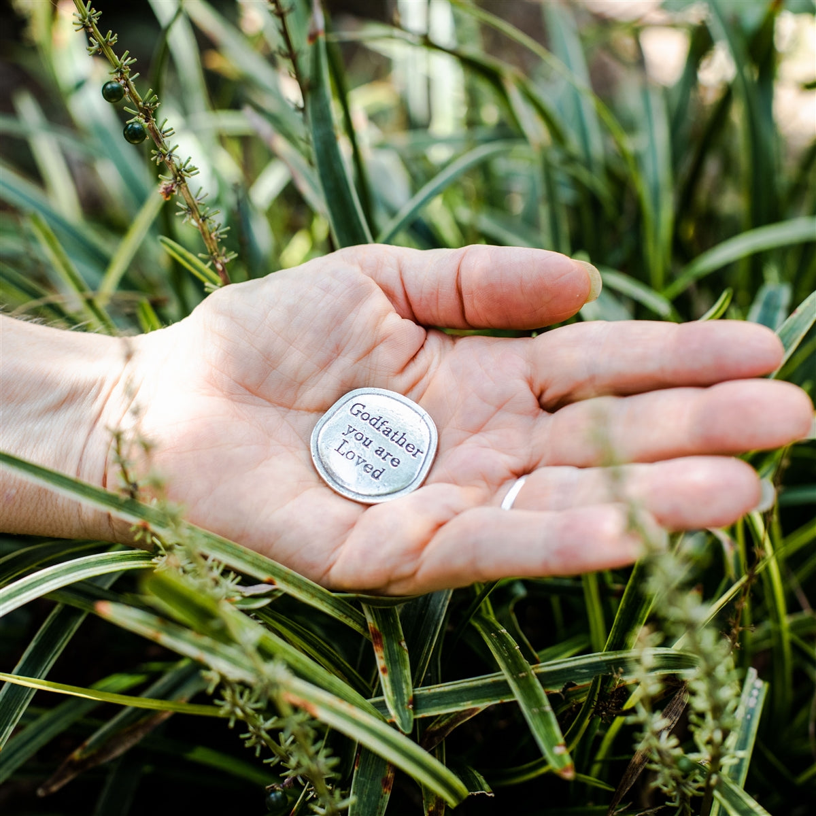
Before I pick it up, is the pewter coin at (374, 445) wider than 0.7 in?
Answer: Yep.
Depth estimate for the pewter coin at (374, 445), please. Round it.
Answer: 9 in.
